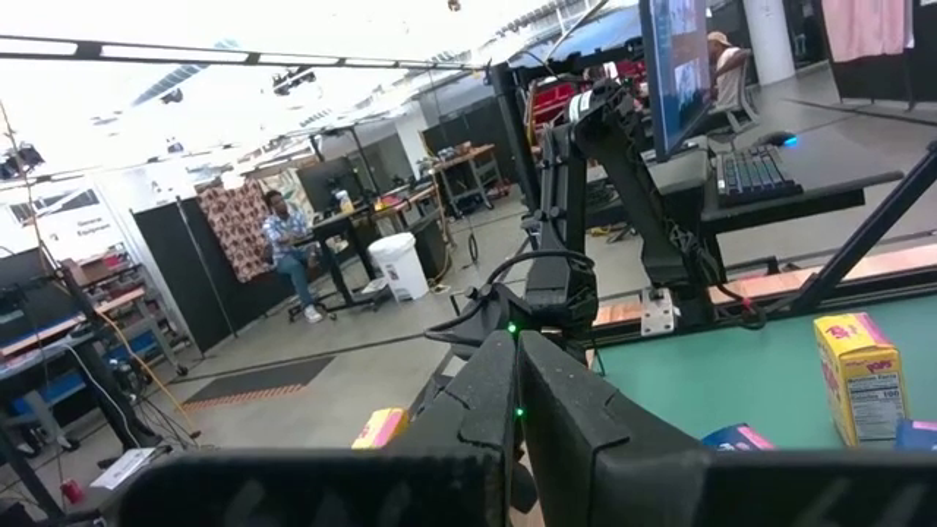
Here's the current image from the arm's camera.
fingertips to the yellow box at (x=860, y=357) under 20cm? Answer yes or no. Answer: No
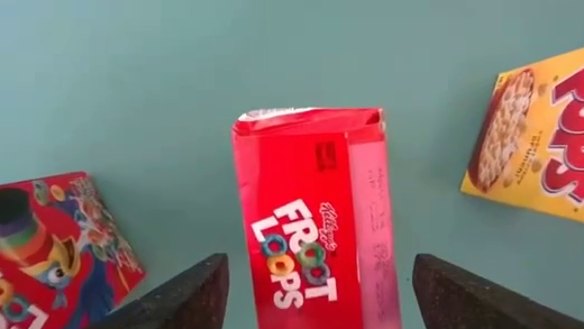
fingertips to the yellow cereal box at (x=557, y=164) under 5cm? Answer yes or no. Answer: No
